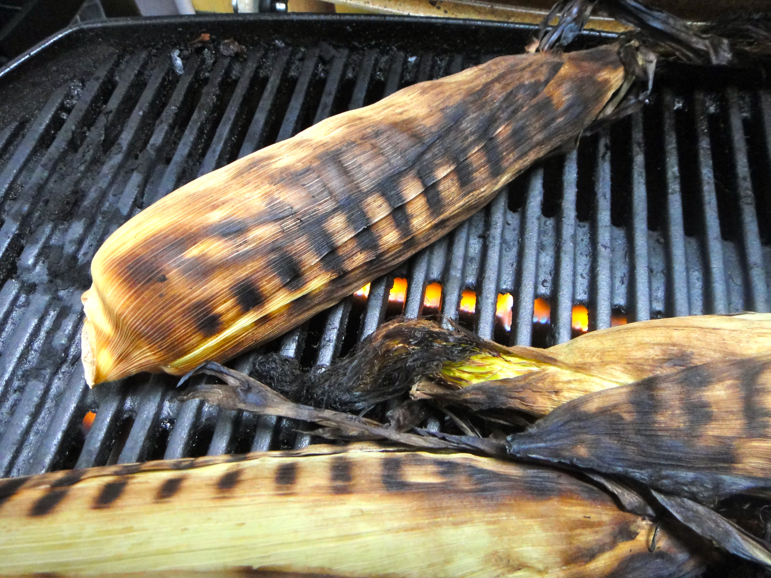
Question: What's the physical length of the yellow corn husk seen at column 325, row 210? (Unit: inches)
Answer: Probably 8.8 in.

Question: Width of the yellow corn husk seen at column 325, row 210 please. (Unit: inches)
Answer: Best guess: 2.3 in.

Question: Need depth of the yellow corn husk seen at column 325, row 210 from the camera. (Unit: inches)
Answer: I'd estimate 10.8 in.

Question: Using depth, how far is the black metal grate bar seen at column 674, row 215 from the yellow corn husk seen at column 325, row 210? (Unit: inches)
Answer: The distance is about 5.7 in.

